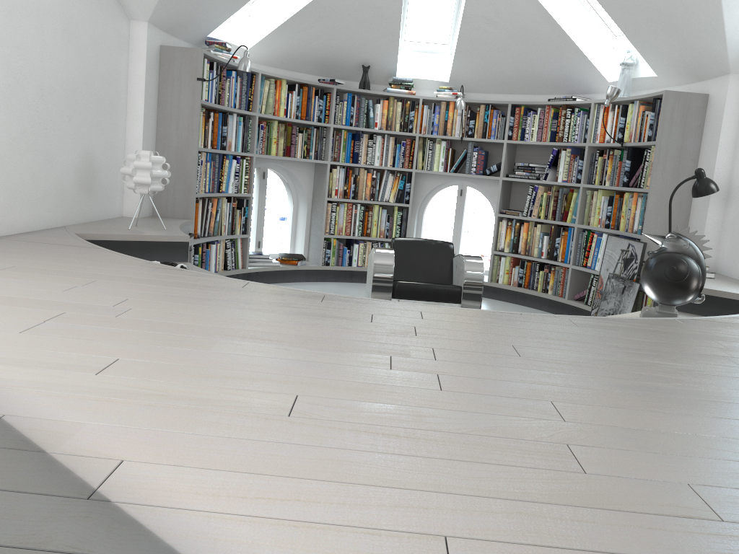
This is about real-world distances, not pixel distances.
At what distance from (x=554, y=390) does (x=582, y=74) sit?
16.9 ft

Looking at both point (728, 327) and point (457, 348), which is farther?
point (728, 327)

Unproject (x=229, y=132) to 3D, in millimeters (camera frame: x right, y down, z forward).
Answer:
(-1270, -1136, 5789)

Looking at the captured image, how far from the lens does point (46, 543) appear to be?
2.77ft

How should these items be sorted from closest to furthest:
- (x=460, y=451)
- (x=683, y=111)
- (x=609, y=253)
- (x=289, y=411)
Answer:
(x=460, y=451)
(x=289, y=411)
(x=683, y=111)
(x=609, y=253)

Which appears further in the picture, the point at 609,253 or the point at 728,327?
the point at 609,253

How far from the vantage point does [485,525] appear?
99cm

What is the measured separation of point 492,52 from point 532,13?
0.70 metres

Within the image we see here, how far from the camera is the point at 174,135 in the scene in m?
5.16

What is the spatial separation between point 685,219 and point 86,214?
4531 mm

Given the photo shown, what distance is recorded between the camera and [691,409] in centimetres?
163

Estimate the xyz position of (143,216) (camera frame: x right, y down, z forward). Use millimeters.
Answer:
(-1791, -331, 5065)

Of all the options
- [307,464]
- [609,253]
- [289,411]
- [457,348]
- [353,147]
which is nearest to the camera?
[307,464]

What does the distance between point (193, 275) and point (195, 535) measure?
6.59 feet

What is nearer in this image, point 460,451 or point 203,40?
point 460,451

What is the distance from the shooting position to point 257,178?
15.5 meters

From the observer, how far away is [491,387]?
166cm

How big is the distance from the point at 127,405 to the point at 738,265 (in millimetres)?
4543

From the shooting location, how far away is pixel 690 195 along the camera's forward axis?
5097 millimetres

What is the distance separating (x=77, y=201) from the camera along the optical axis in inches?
167

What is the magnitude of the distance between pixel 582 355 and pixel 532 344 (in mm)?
166

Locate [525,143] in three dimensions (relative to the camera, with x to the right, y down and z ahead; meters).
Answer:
(1.57, -1.15, 6.47)

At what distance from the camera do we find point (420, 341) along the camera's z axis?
205 centimetres
